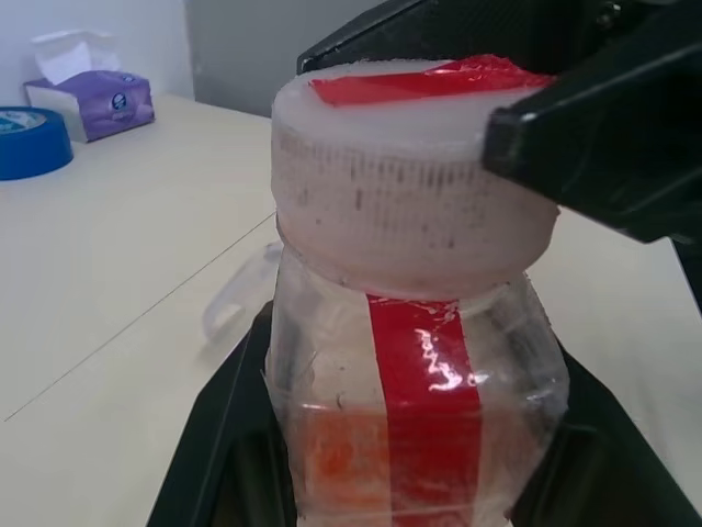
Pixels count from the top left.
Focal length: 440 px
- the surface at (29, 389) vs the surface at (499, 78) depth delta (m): 0.179
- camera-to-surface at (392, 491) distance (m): 0.061
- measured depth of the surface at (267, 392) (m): 0.064
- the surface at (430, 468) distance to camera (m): 0.058
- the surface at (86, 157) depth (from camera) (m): 0.516
